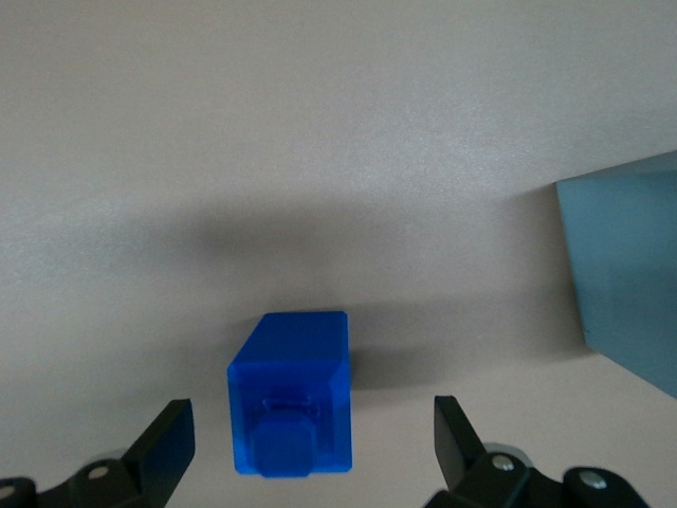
Operator: Sideways adjustment for the small bright blue plastic block at (290,370), in meters? Tell me briefly.
Robot: Should be 0.010 m to the left.
Operator: In the image seen by the wrist camera, must the arm shift upward or downward to aim at the small bright blue plastic block at (290,370)? Tell me briefly.
Robot: Up from the camera's view.
